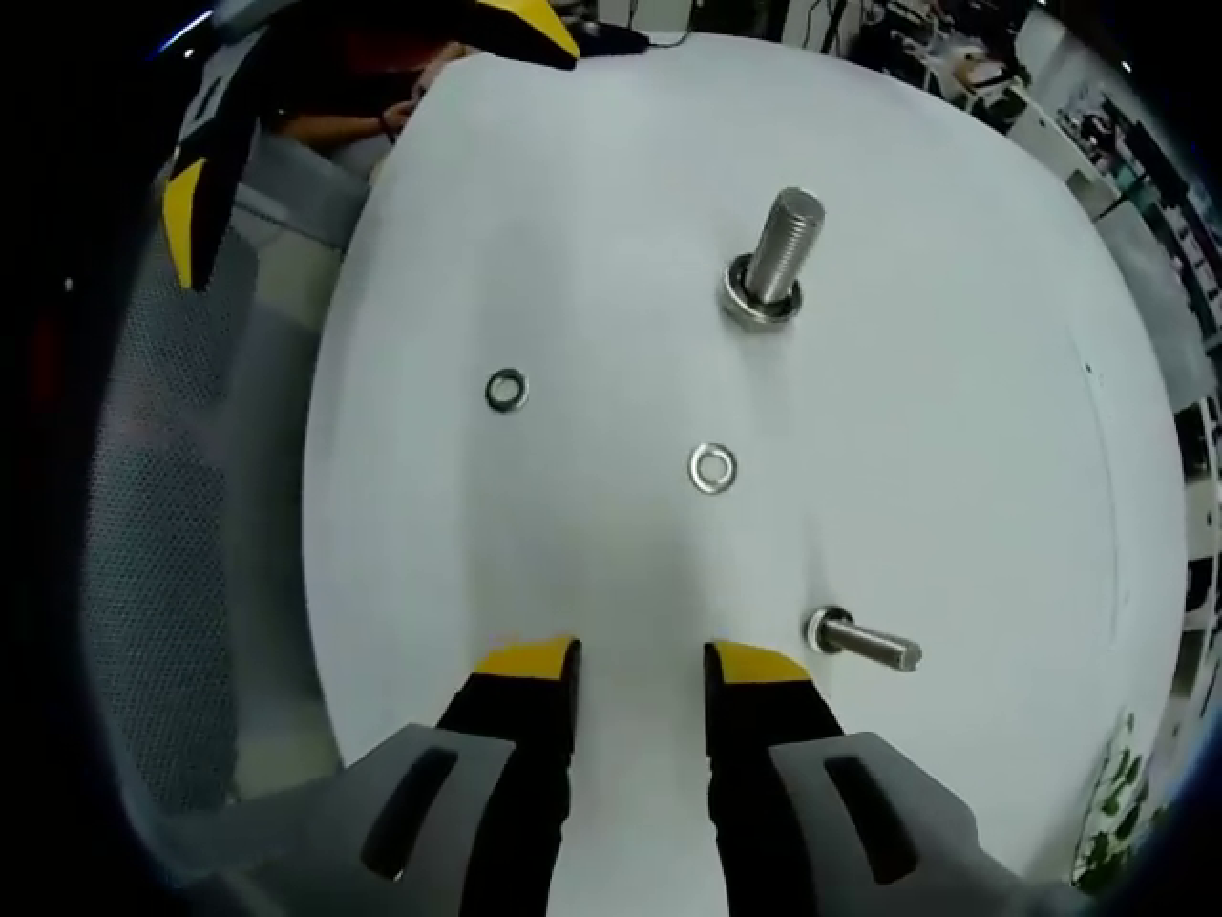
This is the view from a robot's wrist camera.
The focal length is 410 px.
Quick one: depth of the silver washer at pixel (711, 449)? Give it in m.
0.155

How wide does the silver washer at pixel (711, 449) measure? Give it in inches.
0.7

